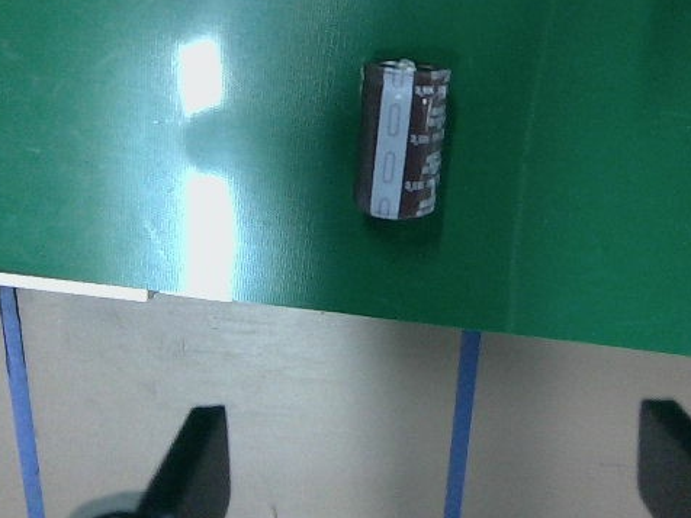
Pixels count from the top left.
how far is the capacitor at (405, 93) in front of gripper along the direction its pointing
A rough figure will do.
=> 0.08 m
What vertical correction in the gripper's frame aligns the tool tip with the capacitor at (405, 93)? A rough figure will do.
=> up by 0.08 m
